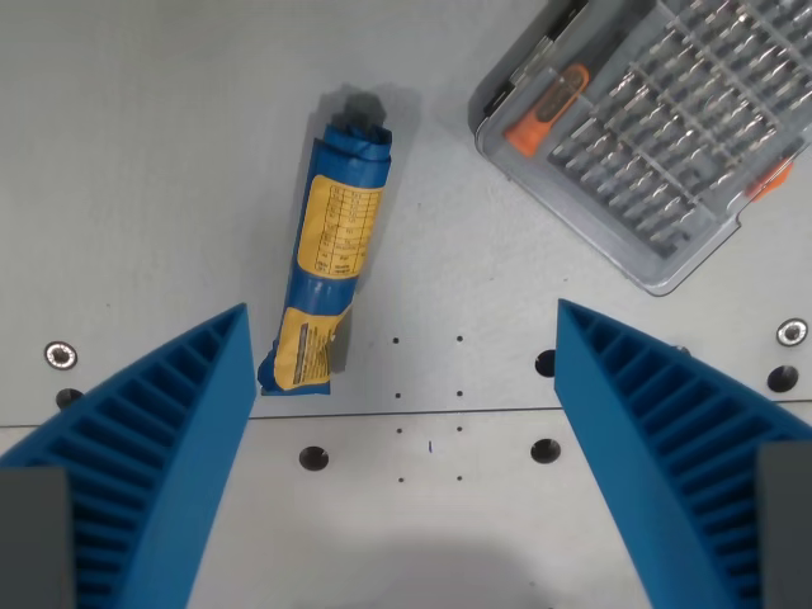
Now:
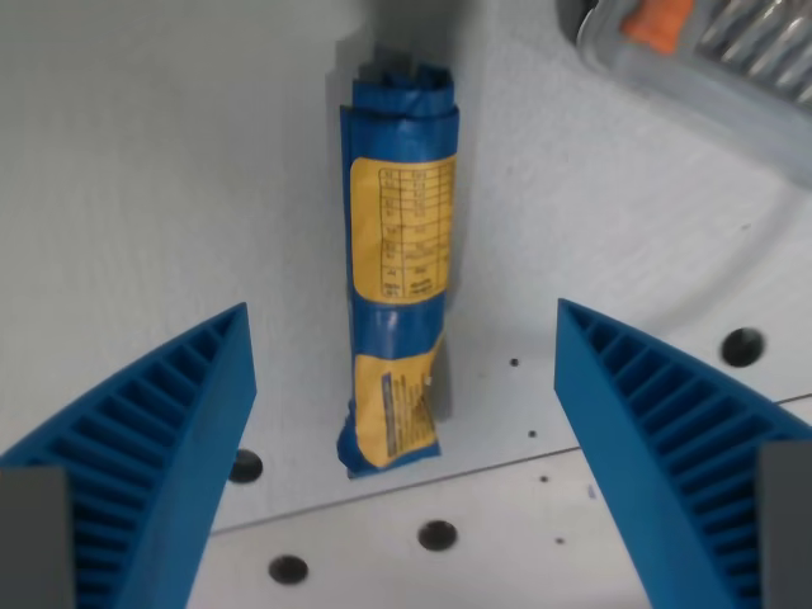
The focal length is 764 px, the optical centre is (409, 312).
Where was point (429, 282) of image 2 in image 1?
[348, 267]
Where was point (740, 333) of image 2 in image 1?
[551, 352]
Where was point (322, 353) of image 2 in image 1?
[261, 303]
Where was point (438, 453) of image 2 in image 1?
[328, 392]
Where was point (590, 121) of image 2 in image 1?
[477, 186]
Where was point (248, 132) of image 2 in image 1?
[247, 138]
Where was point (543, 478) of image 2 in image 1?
[399, 430]
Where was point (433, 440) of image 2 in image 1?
[326, 381]
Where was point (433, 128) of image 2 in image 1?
[372, 168]
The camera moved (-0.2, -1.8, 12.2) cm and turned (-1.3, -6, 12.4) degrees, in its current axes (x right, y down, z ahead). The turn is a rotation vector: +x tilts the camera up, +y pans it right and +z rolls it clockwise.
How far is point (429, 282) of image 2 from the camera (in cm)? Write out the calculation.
Same point in image 1: (348, 267)
Lens distortion: small
With the camera's turn undone = (348, 267) rotated by (1.3, 6, -12.4) degrees = (417, 255)
Parallax in y = 255 - 282 = -27 px
Pixels from centre = 255 - 312 = -57 px
Depth = (focal length · move down - pixels from centre · move ahead) / parallax = (764 · (-1.8) - (-57) · 12.2) / (-27) = (-1375.2 - (-695.4)) / (-27) = -679.8 / (-27) = 25.2 cm
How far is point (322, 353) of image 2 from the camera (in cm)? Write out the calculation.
Same point in image 1: (261, 303)
Lens distortion: small
With the camera's turn undone = (261, 303) rotated by (1.3, 6, -12.4) degrees = (342, 309)
Parallax in y = 309 - 353 = -44 px
Pixels from centre = 309 - 312 = -3 px
Depth = (focal length · move down - pixels from centre · move ahead) / parallax = (764 · (-1.8) - (-3) · 12.2) / (-44) = (-1375.2 - (-36.6)) / (-44) = -1338.6 / (-44) = 30.4 cm
